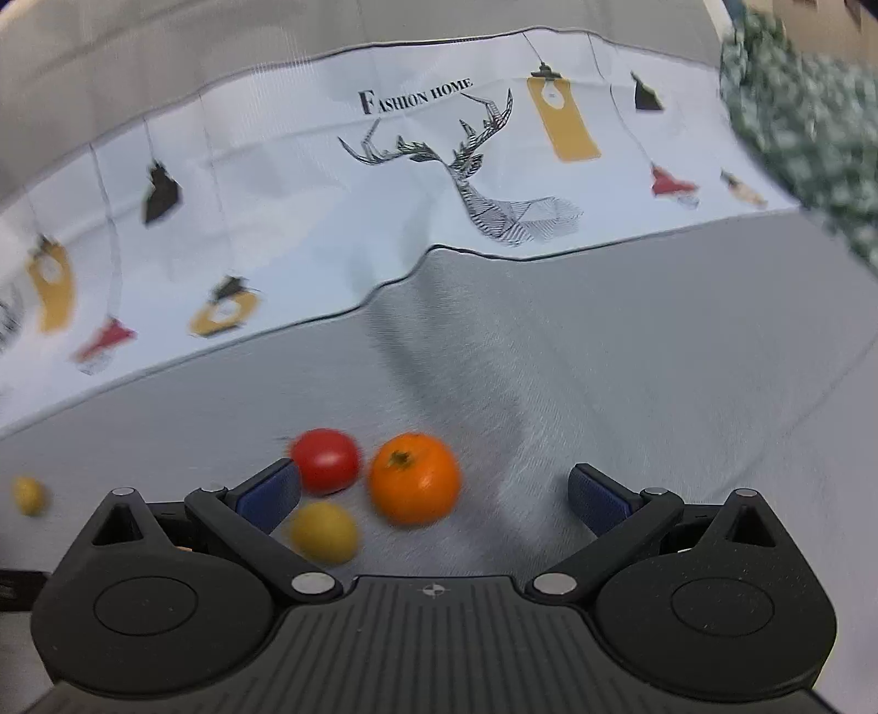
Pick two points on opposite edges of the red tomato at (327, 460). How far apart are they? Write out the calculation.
Physical span ≈ 2.9 cm
Edge pixels: (313, 429), (340, 489)
Span in the image = √((340 - 313)² + (489 - 429)²) = 66 px
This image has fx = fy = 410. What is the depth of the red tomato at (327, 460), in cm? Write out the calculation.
Distance from the camera = focal length × physical span / span in the image = 410 × 2.9 / 66 = 18.0 cm
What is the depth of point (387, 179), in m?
0.347
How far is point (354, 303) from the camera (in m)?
0.274
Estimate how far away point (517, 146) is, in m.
0.365
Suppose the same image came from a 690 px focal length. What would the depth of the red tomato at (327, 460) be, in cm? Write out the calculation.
Distance from the camera = focal length × physical span / span in the image = 690 × 2.9 / 66 = 30.3 cm
